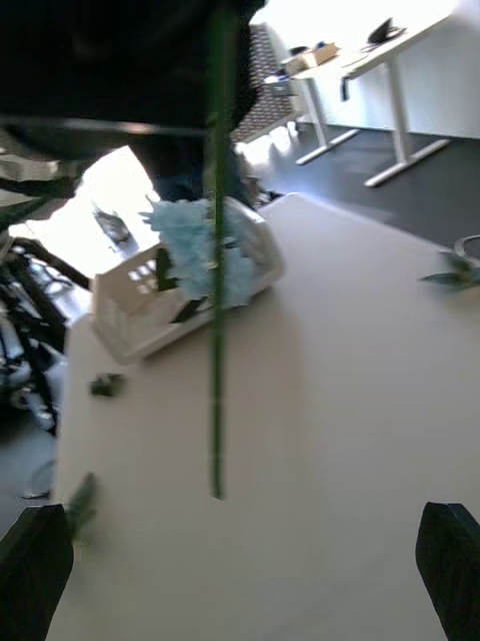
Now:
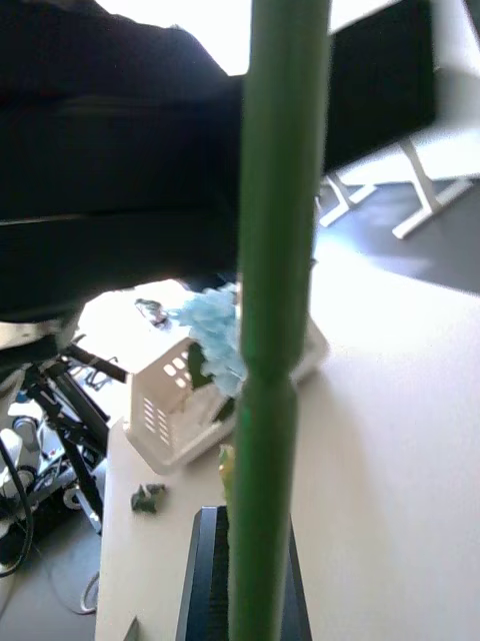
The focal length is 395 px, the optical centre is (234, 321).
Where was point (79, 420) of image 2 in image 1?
[39, 316]
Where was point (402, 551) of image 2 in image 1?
[321, 427]
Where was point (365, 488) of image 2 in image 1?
[300, 382]
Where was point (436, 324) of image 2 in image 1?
[384, 258]
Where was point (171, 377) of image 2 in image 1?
[135, 282]
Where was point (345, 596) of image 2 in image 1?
[271, 457]
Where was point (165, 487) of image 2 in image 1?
[124, 376]
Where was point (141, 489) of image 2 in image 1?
[99, 377]
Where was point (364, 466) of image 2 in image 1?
[302, 366]
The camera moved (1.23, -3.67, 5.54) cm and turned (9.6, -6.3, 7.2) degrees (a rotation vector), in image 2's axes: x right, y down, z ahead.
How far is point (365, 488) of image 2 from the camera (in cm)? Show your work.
In image 1: (300, 382)
Lens distortion: small
Corrected for the turn = (300, 382) rotated by (-9.6, 6.3, -7.2) degrees = (361, 442)
Disparity in y = 442 - 488 = -46 px
Pixels from centre = 442 - 321 = 121 px
Depth = (focal length * move down - pixels from centre * move ahead) / disparity = (395 * (-3.67) - 121 * 5.54) / (-46) = (-1449.65 - 670.34) / (-46) = -2119.99 / (-46) = 46.1 cm
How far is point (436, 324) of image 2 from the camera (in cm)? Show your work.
In image 1: (384, 258)
Lens distortion: small
Corrected for the turn = (384, 258) rotated by (-9.6, 6.3, -7.2) degrees = (428, 302)
Disparity in y = 302 - 324 = -22 px
Pixels from centre = 302 - 321 = -19 px
Depth = (focal length * move down - pixels from centre * move ahead) / disparity = (395 * (-3.67) - (-19) * 5.54) / (-22) = (-1449.65 - (-105.26)) / (-22) = -1344.39 / (-22) = 61.1 cm
